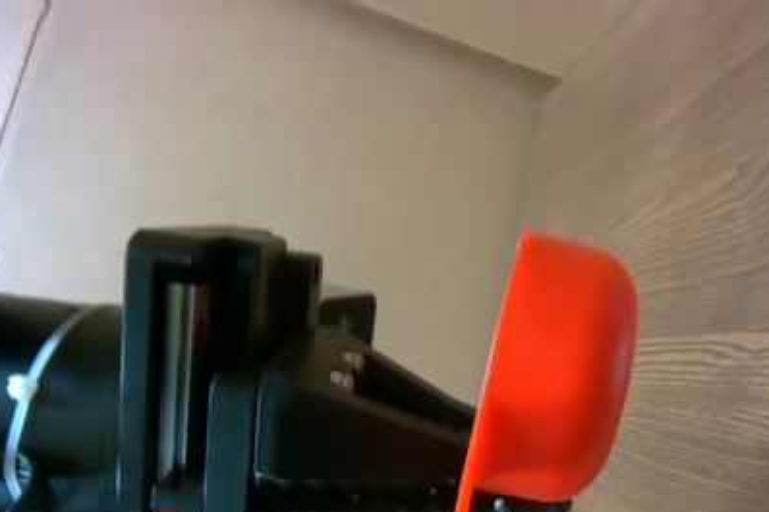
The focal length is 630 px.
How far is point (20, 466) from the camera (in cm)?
12.5
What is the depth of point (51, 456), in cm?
12.5
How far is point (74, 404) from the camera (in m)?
0.125
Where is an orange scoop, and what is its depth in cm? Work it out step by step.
Position in the image: (567, 325)
Opposite edges: (480, 406), (613, 438)
Size in the image = sqrt((613 - 480)**2 + (438 - 406)**2) = 137 px
Real size ~ 2.8 cm
Distance from the camera = focal length * real size / size in the image = 630 * 2.8 / 137 = 12.9 cm
